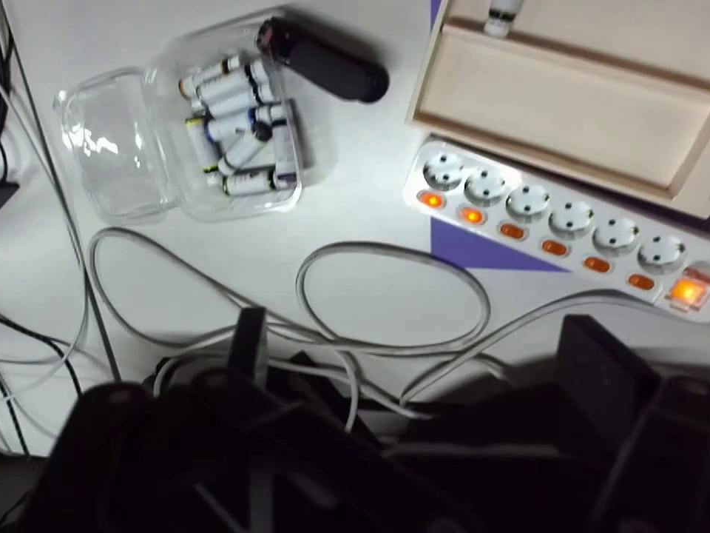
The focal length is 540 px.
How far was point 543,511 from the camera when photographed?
0.086 metres

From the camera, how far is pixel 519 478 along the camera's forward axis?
0.304ft

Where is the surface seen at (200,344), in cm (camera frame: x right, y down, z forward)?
(-21.0, 10.6, 72.2)

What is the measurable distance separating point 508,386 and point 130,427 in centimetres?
60.7

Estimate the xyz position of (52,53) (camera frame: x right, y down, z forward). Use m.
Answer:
(-0.356, -0.251, 0.616)

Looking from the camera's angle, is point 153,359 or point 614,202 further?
point 153,359

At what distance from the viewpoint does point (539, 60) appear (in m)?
0.503

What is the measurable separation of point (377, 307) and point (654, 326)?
0.289m

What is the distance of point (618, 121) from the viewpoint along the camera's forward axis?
51.1cm

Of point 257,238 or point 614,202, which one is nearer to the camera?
point 614,202

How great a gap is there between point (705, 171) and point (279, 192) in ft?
1.329

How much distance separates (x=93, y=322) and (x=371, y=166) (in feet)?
1.558

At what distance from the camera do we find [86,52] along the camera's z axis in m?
0.607

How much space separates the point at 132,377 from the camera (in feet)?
2.579

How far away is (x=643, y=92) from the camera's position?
0.499 metres

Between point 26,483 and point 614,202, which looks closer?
point 614,202

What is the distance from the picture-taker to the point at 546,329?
2.012 feet
